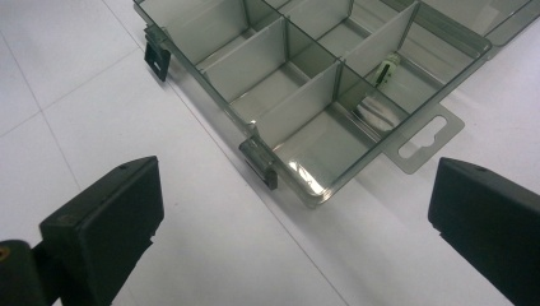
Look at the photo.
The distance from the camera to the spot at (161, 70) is 198mm.
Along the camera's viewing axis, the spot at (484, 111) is 176mm out.
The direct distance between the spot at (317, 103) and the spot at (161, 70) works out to 114mm.
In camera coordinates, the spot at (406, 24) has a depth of 176mm.
